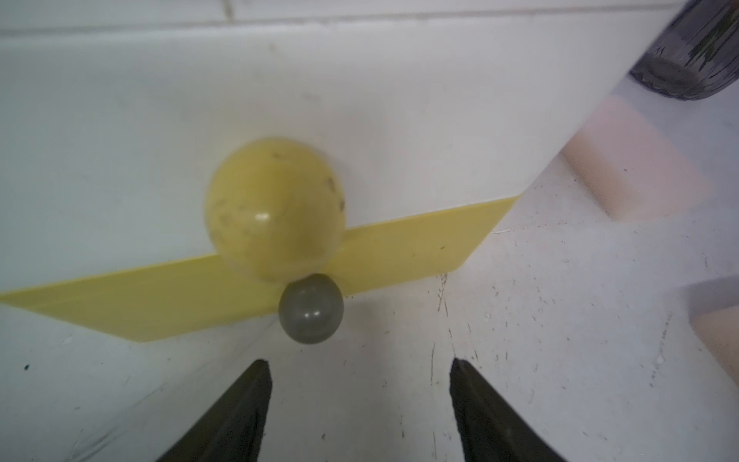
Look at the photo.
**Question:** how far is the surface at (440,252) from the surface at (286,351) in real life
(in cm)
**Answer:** 9.7 cm

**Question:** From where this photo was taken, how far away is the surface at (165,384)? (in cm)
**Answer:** 13.1 cm

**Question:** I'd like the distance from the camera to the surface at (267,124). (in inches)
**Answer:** 2.1 in

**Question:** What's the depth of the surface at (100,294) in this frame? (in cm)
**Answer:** 8.7 cm

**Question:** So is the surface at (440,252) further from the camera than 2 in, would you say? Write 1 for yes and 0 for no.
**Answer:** 1

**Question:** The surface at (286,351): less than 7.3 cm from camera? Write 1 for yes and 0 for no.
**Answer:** 0

